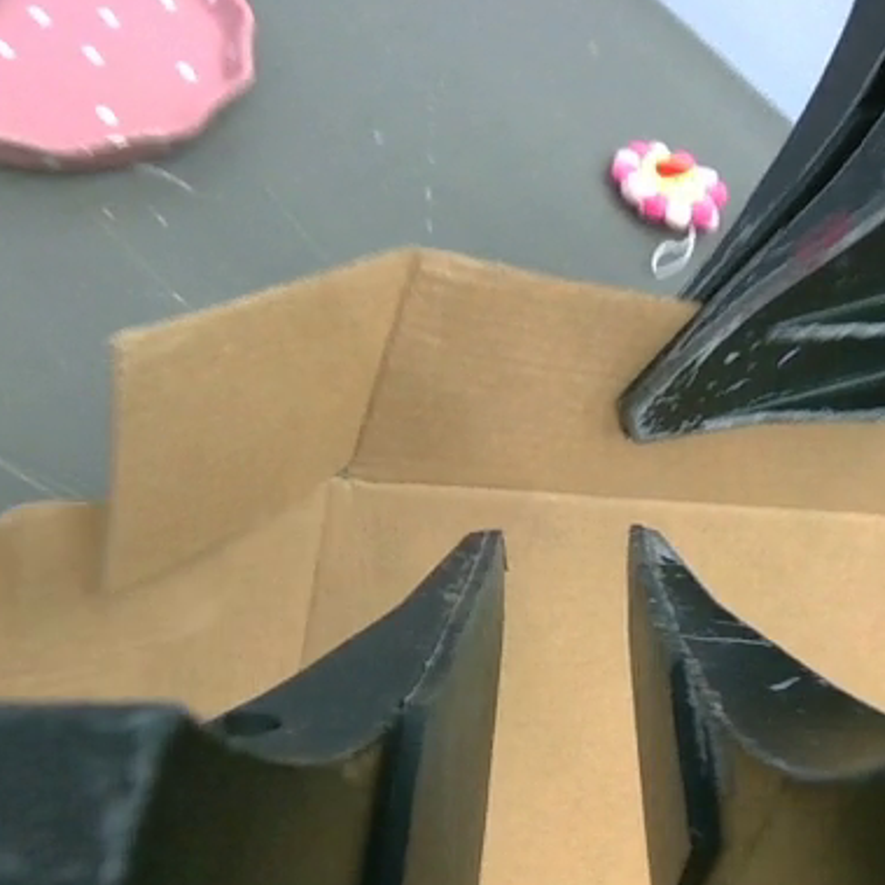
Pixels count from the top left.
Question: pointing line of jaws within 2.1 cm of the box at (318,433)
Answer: No.

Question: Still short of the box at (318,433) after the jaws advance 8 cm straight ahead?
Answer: No.

